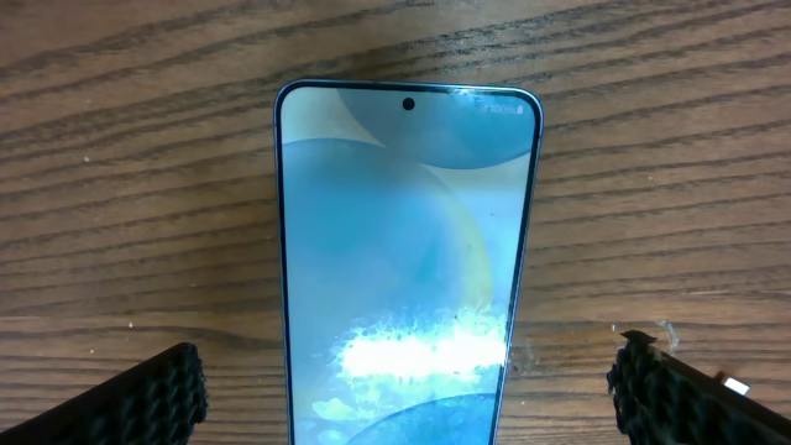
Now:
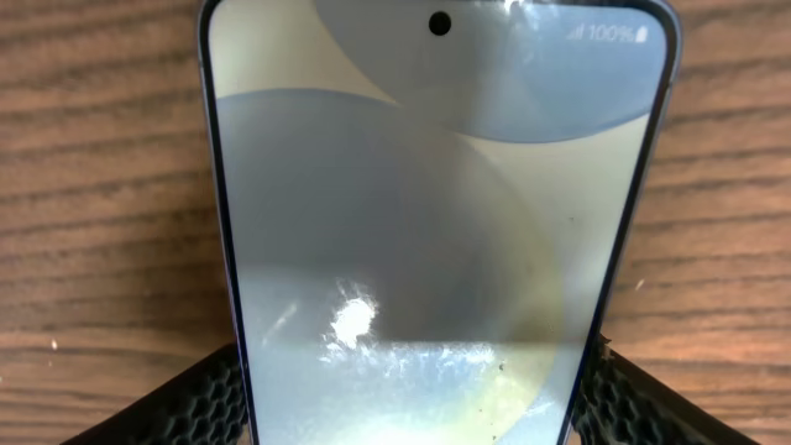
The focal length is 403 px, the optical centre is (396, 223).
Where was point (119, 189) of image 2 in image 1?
[179, 217]
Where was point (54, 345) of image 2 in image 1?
[131, 325]
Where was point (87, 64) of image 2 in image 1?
[165, 145]
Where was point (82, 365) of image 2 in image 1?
[147, 339]
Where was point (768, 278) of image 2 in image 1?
[599, 260]
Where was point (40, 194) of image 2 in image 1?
[131, 222]
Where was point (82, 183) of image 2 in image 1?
[157, 214]
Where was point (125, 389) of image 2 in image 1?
hidden
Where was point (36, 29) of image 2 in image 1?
[139, 127]
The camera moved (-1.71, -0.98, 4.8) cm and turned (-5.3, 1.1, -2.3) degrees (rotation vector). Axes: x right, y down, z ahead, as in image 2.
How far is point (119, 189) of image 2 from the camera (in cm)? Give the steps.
In image 1: (179, 217)
Lens distortion: small
With the camera's turn undone = (179, 217) rotated by (5.3, -1.1, 2.3) degrees = (169, 170)
Shift in x = 169 - 119 = 50 px
Pixels from centre = 169 - 396 = -227 px
Depth = (focal length * move right - pixels from centre * move ahead) / shift = (403 * (-1.71) - (-227) * 4.8) / 50 = (-689.13 - (-1089.6)) / 50 = 400.47 / 50 = 8.0 cm
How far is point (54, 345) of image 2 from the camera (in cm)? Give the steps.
In image 1: (131, 325)
Lens distortion: small
With the camera's turn undone = (131, 325) rotated by (5.3, -1.1, 2.3) degrees = (121, 276)
Shift in y = 276 - 345 = -69 px
Pixels from centre = 276 - 223 = 53 px
Depth = (focal length * move down - pixels from centre * move ahead) / shift = (403 * (-0.98) - 53 * 4.8) / (-69) = (-394.94 - 254.4) / (-69) = -649.34 / (-69) = 9.4 cm
